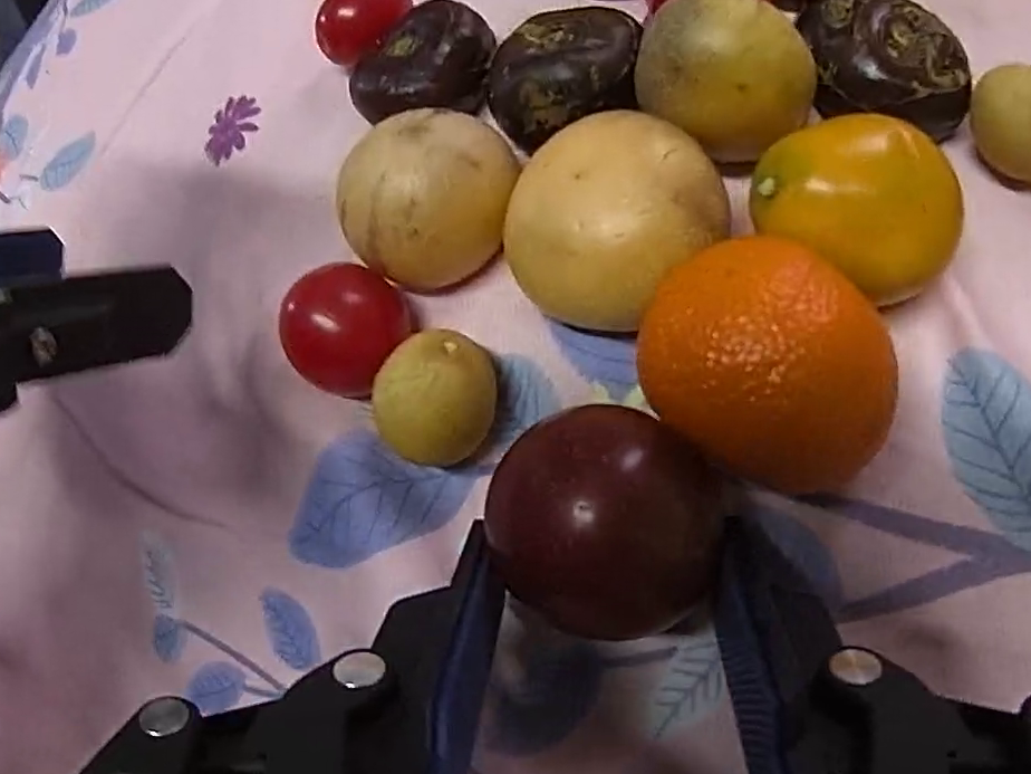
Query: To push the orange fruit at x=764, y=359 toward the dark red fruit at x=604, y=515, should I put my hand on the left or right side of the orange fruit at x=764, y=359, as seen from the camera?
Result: Right
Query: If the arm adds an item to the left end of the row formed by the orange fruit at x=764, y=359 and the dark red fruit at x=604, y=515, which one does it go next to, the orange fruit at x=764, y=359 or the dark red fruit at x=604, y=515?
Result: The dark red fruit
